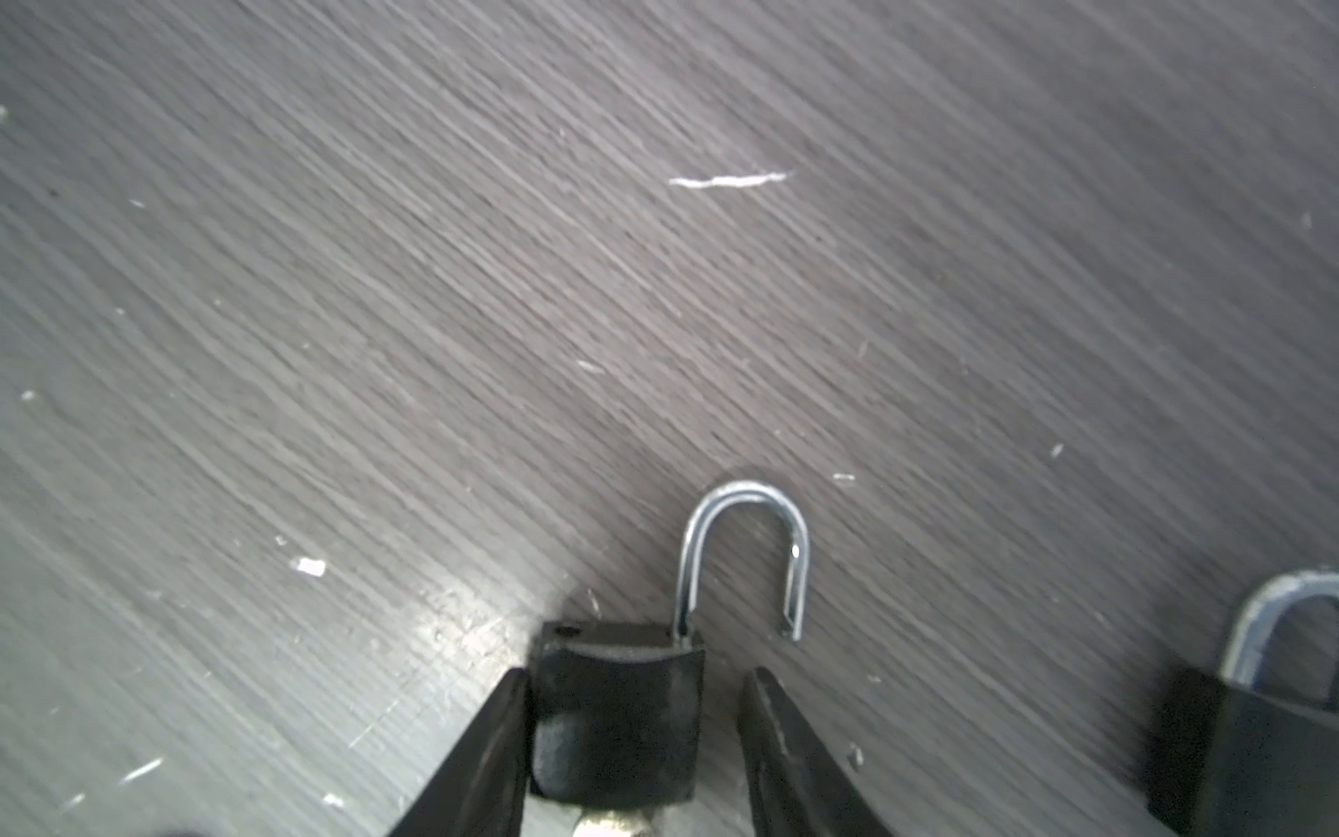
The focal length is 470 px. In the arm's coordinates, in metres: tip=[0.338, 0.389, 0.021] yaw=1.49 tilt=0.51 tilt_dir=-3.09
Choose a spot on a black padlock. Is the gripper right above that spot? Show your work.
Black padlock: pixel (616, 725)
Where the gripper would land: (634, 691)
Offset right in the picture ≈ -0.003 m
Offset up in the picture ≈ -0.001 m
Picture right, in the arm's axes = (cos(yaw), sin(yaw)) = (cos(1.49), sin(1.49)) = (0.081, 0.997)
Picture up, in the arm's axes = (-sin(yaw), cos(yaw)) = (-0.997, 0.081)
Move = offset right × picture right + offset up × picture up = -0.003 × (0.081, 0.997) + (-0.001) × (-0.997, 0.081) = (0.001, -0.003) m
New position = tip + move = (0.338, 0.389) + (0.001, -0.003) = (0.339, 0.386) m
Length of the move = √(0.001² + (-0.003)²) = 0.003 m
Lined up (within 0.02 m)? 0.003 < 0.02, so yes
